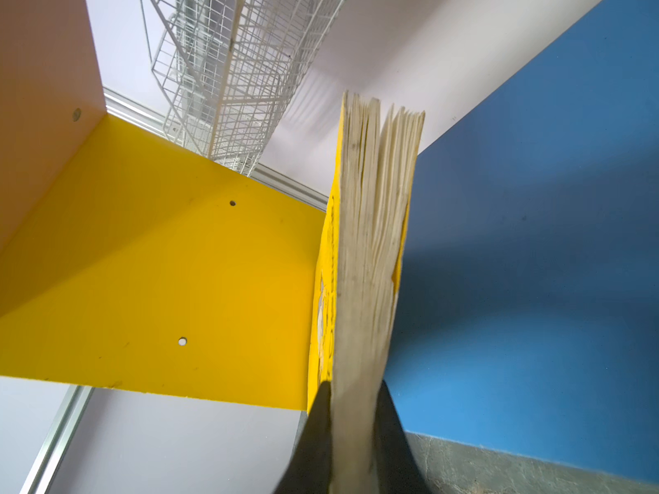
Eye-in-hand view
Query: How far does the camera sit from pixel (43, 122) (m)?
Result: I'd say 0.191 metres.
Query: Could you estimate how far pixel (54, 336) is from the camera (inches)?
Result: Somewhere near 7.8 inches.
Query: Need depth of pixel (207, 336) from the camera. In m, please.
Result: Close to 0.239 metres.
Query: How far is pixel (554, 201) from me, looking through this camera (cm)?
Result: Depth: 12.4 centimetres.
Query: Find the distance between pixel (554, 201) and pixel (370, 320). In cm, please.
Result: Around 11.4 centimetres.
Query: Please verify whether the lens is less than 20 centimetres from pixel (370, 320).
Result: Yes
